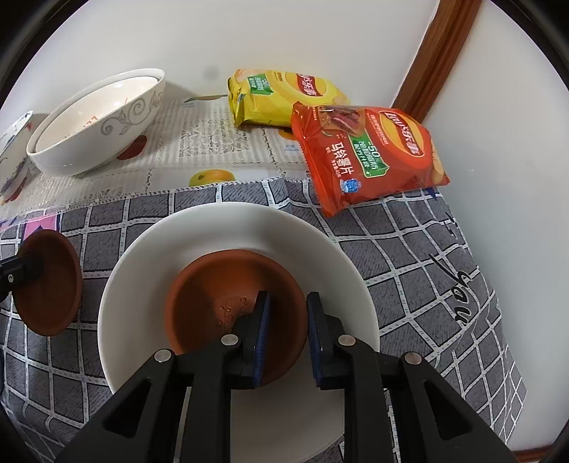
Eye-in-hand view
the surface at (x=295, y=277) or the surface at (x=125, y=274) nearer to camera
the surface at (x=125, y=274)
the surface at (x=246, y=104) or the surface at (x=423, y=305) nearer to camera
the surface at (x=423, y=305)
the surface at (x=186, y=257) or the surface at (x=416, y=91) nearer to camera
the surface at (x=186, y=257)
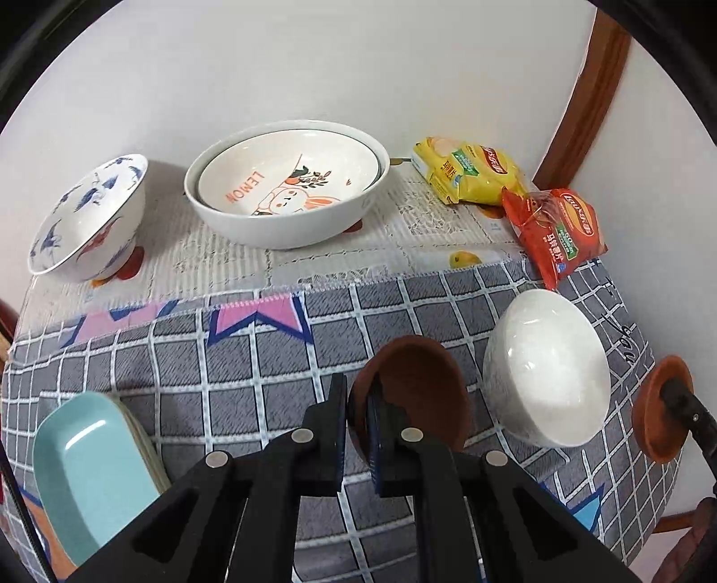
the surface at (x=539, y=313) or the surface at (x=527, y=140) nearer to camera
the surface at (x=539, y=313)
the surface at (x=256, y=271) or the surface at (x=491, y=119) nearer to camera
the surface at (x=256, y=271)
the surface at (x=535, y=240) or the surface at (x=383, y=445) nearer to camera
the surface at (x=383, y=445)
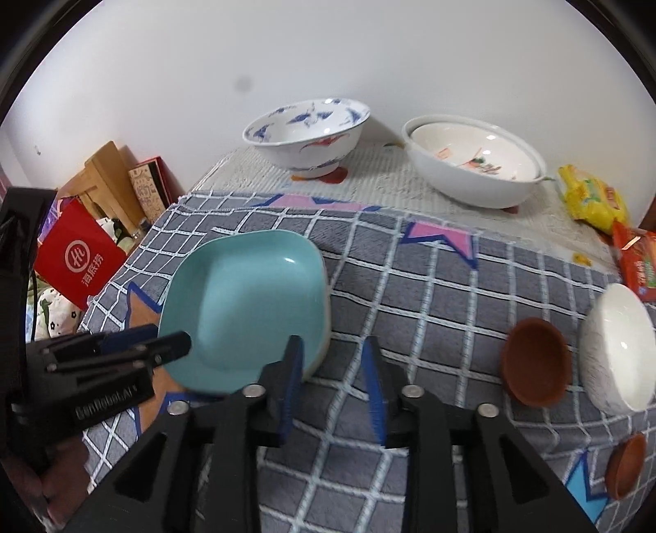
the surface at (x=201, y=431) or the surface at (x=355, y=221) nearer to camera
the surface at (x=201, y=431)
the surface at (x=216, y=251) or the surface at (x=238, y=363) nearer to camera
the surface at (x=238, y=363)
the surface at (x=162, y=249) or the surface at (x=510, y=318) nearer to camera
the surface at (x=510, y=318)
